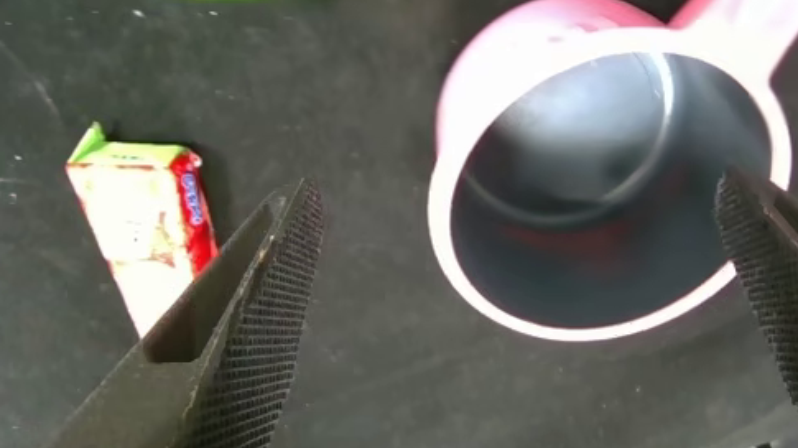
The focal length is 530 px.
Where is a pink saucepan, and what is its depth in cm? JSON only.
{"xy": [604, 106], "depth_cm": 16.7}
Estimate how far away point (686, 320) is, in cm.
22.8
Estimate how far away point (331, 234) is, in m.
0.184
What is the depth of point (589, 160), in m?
0.178
